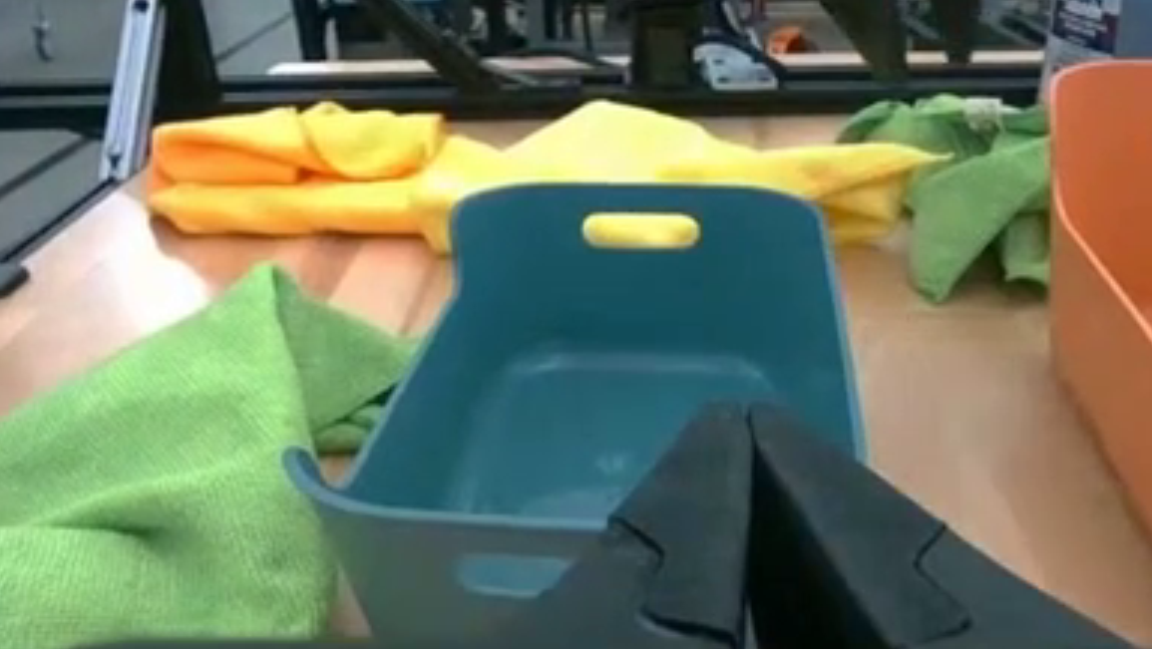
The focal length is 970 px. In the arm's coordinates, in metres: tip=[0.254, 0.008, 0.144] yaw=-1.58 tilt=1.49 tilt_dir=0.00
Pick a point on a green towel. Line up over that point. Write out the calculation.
Green towel: at (106, 521)
Where the gripper would land: below the image
Offset right in the image ≈ -0.179 m
Offset up in the image ≈ 0.130 m
Image right, in the arm's axes = (cos(yaw), sin(yaw)) = (cos(-1.58), sin(-1.58)) = (-0.009, -1.000)
Image up, in the arm's axes = (-sin(yaw), cos(yaw)) = (1.000, -0.009)
Move = offset right × image right + offset up × image up = -0.179 × (-0.009, -1.000) + 0.130 × (1.000, -0.009) = (0.132, 0.178) m
New position = tip + move = (0.254, 0.008) + (0.132, 0.178) = (0.386, 0.186) m
Length of the move = √(0.132² + 0.178²) = 0.222 m
Lined up already (within 0.02 m)? 0.222 ≥ 0.02, so no
